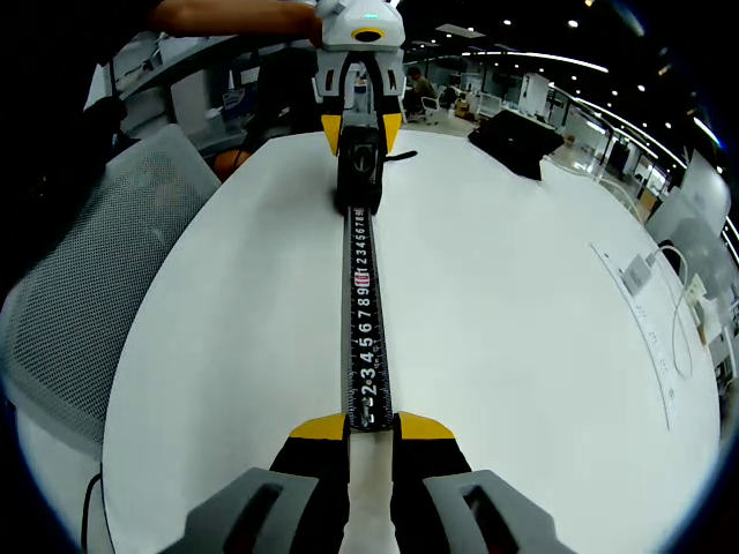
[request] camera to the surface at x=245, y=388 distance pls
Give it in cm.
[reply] Roughly 13.5 cm from the viewpoint.
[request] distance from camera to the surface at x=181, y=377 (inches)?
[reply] The depth is 5.2 in.
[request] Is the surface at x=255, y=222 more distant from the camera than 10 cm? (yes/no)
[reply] yes
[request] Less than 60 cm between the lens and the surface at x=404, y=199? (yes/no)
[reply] yes
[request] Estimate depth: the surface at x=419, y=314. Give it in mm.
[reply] I'd say 176 mm.
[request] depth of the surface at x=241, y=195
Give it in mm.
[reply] Around 290 mm.
